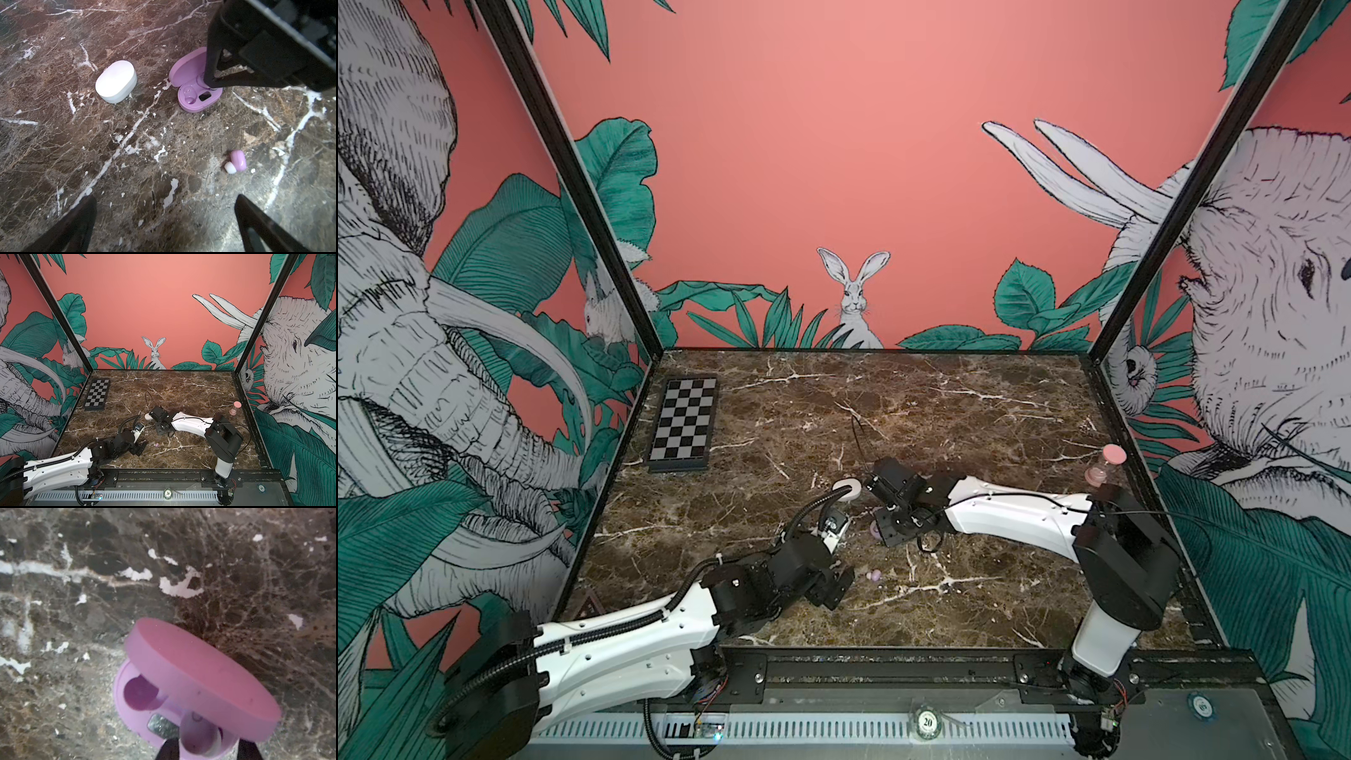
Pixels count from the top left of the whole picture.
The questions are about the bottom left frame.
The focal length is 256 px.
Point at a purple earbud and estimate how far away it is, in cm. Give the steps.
Pixel: (198, 734)
Edges: (179, 730), (221, 738)
Size in pixels = √((221 − 179)² + (738 − 730)²) = 43 px
Real size ≈ 1.8 cm
Depth = focal length × real size ÷ size in pixels = 256 × 1.8 ÷ 43 = 10.7 cm
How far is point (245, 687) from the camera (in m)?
0.082
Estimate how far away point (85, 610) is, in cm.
12.6
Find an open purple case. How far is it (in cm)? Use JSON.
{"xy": [199, 681], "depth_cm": 7.3}
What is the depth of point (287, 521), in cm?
11.8
